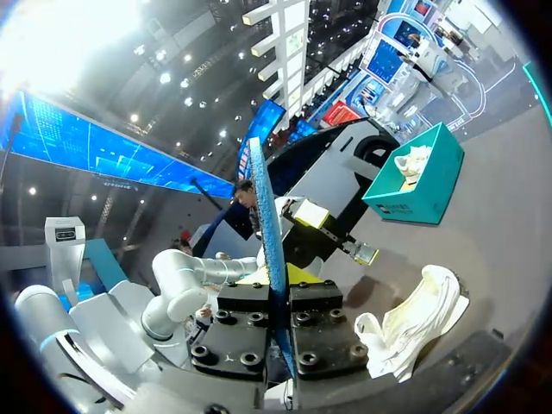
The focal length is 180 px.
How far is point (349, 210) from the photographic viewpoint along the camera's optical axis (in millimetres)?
2680

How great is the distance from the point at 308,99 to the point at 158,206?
7.33m

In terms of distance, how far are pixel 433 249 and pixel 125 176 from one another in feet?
21.12

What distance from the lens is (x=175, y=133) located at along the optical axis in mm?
4685

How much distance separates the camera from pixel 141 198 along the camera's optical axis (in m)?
5.09

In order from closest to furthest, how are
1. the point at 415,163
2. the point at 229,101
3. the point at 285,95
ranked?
the point at 415,163 < the point at 229,101 < the point at 285,95

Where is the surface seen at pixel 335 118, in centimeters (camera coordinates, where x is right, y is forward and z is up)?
(202.4, 606.1, 295.4)

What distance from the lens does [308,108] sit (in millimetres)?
6717

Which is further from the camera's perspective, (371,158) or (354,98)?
(354,98)

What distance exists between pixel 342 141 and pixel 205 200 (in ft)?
17.65

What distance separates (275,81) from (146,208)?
6835mm

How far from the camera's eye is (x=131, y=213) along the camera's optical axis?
4973mm

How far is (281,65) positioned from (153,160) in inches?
214.53

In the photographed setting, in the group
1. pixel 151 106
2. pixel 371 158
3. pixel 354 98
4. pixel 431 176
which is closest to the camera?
pixel 431 176

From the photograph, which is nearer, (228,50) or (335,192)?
(335,192)

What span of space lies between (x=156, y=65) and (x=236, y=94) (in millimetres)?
2968

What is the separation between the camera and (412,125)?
13.068 ft

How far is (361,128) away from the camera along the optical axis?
106.26 inches

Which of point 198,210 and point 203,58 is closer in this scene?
point 203,58

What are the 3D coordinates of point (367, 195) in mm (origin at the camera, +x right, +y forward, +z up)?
(379, 725, 15)

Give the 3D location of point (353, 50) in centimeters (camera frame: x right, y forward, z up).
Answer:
(324.6, 562.1, 658.7)

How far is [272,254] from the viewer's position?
8.9cm

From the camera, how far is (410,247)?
425 mm
